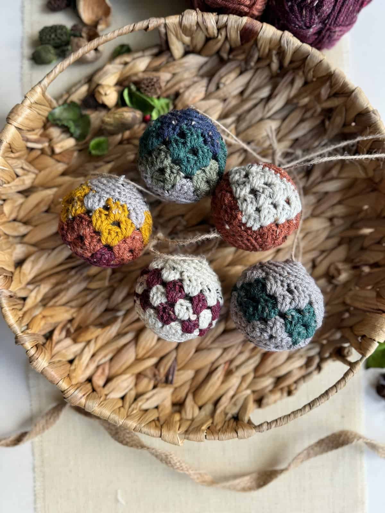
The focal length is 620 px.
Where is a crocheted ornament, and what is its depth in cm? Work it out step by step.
Position in the image: (182, 156)
Endpoints: (181, 202), (183, 109)
Apparent size = sqrt((183 - 181)**2 + (202 - 109)**2) = 93 px
Actual size ~ 7.1 cm
Distance = focal length * actual size / apparent size = 620 * 7.1 / 93 = 47.3 cm
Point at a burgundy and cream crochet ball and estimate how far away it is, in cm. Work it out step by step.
Position in the image: (178, 298)
Endpoints: (135, 290), (221, 306)
Apparent size = sqrt((221 - 135)**2 + (306 - 290)**2) = 87 px
Actual size ~ 6.8 cm
Distance = focal length * actual size / apparent size = 620 * 6.8 / 87 = 48.5 cm
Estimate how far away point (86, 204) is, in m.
0.47
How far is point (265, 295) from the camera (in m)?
0.48
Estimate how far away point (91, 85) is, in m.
0.56
